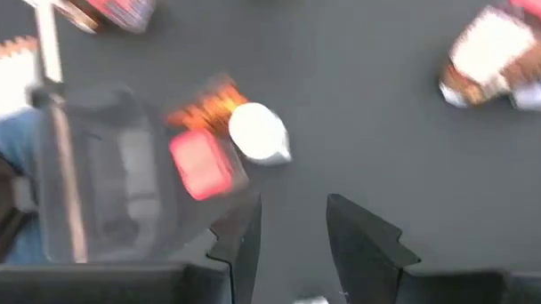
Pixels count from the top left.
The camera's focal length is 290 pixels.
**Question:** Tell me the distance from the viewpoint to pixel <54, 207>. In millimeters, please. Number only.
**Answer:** 337

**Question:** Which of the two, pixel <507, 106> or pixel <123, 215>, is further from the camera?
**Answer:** pixel <123, 215>

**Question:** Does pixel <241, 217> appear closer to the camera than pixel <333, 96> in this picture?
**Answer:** yep

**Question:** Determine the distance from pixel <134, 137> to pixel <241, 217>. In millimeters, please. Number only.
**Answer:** 383

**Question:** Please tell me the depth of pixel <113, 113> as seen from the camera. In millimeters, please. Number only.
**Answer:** 384

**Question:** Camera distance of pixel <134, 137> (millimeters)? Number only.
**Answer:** 414

